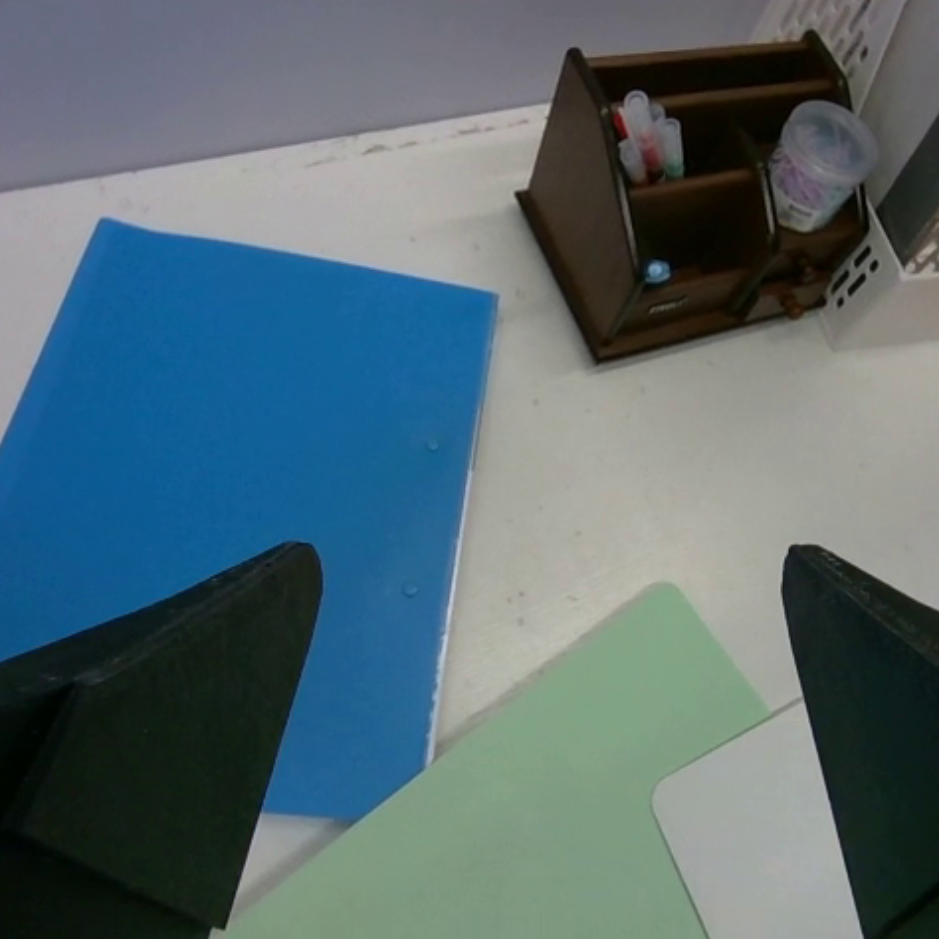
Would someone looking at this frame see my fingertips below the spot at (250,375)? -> Yes
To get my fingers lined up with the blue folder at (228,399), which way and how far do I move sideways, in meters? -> Left 0.193 meters
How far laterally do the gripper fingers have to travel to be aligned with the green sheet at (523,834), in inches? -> Left 0.9 inches
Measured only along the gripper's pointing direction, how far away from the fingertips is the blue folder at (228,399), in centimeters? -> About 22.8 centimeters
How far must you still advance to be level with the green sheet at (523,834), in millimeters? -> About 22 millimeters
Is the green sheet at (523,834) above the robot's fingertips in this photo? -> No
